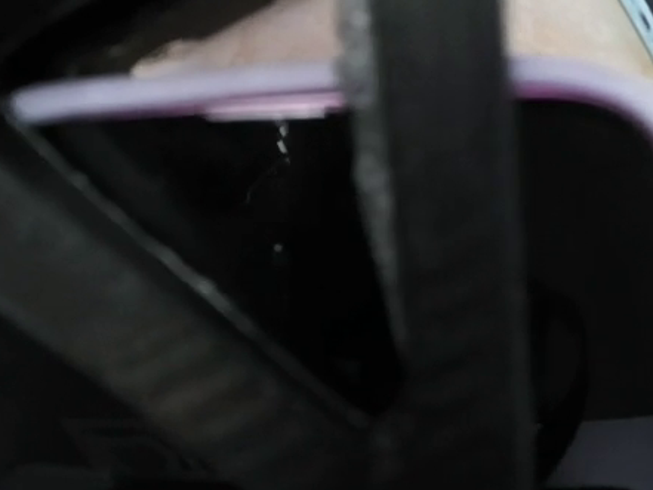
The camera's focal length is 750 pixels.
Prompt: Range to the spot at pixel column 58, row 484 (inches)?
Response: around 3 inches

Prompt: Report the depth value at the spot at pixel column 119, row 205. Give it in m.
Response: around 0.06 metres

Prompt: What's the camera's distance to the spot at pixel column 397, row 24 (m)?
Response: around 0.05 metres

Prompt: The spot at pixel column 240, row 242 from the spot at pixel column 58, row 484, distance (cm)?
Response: around 3 centimetres

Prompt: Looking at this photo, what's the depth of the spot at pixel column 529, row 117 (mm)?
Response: around 58 millimetres

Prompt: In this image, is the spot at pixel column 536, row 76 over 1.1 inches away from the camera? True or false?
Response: true

